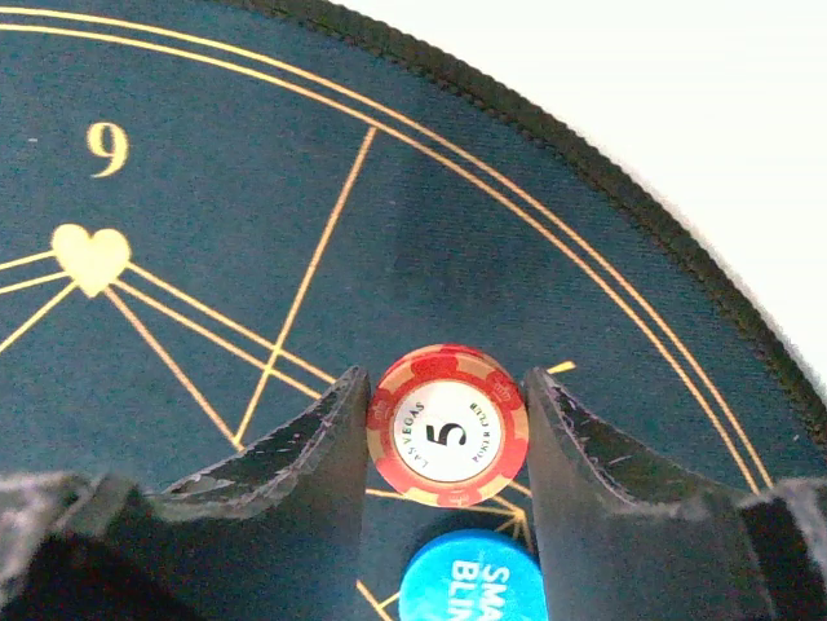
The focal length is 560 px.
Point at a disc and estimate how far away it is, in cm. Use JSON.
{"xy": [447, 423], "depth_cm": 13.2}
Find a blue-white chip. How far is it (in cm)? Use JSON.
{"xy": [474, 575], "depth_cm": 18.1}
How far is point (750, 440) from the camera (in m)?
0.174
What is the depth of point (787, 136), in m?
0.160
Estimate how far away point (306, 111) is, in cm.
16.1
